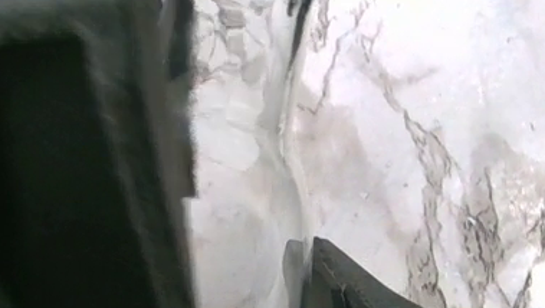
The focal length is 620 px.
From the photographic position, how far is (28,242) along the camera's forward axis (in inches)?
2.67

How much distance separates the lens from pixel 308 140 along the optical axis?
0.945 feet

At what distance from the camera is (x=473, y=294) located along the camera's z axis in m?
0.256

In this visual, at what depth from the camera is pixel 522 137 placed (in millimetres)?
272

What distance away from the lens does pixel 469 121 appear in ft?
0.913

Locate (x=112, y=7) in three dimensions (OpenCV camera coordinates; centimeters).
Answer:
(-1.2, -1.1, 4.7)

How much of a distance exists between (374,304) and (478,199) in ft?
0.581

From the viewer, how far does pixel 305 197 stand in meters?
0.280

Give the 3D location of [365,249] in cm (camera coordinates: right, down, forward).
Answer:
(3.8, 4.1, 26.8)

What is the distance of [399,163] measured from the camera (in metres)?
0.278

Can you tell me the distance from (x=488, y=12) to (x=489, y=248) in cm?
10.6

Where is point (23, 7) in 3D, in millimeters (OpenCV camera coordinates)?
(-19, -11, 46)

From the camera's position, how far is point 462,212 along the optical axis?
26.6 centimetres

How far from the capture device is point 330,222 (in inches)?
10.81
